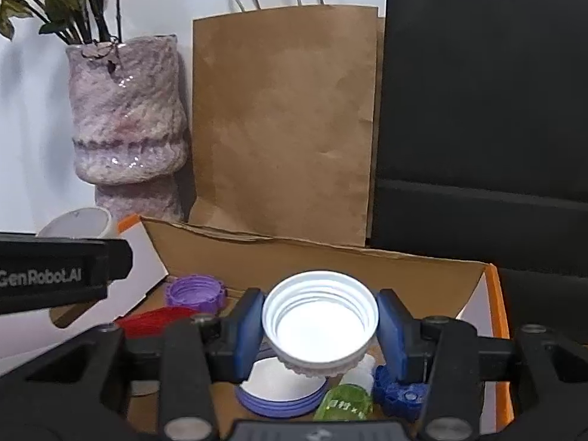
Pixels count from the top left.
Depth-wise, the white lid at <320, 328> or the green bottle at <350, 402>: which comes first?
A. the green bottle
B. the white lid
B

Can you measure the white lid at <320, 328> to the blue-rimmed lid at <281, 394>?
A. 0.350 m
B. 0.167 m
B

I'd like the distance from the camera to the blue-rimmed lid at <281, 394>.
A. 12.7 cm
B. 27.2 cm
B

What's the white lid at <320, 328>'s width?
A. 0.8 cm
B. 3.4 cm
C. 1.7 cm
B

